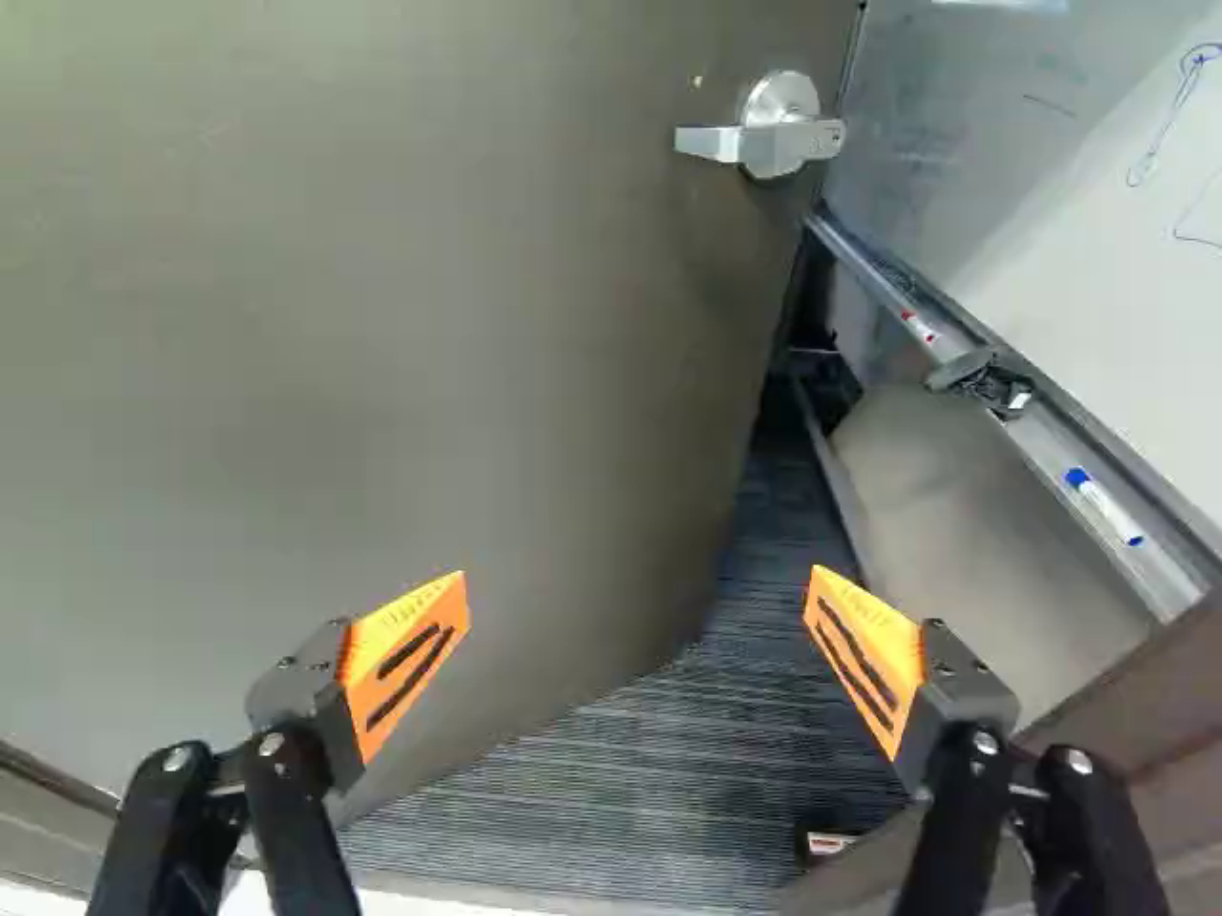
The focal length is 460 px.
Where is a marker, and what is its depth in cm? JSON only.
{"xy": [1079, 481], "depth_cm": 56.8}
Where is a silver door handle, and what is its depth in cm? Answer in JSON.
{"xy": [783, 134], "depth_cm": 36.6}
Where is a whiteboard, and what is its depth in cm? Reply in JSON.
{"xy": [1033, 153], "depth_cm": 69.9}
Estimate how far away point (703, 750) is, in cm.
96.5
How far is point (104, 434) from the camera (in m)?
0.327
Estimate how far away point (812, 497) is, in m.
1.551
